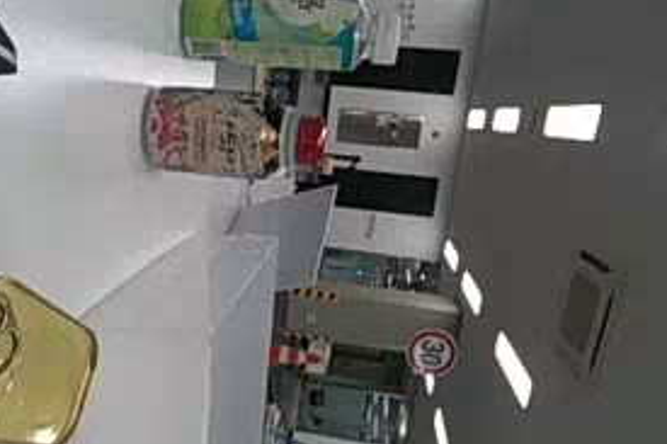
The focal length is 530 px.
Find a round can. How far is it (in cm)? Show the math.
Location: (209, 137)
Edge pixels: (143, 127), (273, 137)
Apparent size = √((273 - 143)² + (137 - 127)²) = 130 px
Actual size ≈ 9.9 cm
Distance from the camera = focal length · actual size / apparent size = 530 · 9.9 / 130 = 40.4 cm
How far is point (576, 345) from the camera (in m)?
3.908
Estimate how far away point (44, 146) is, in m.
0.274
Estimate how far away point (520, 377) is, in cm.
484.5
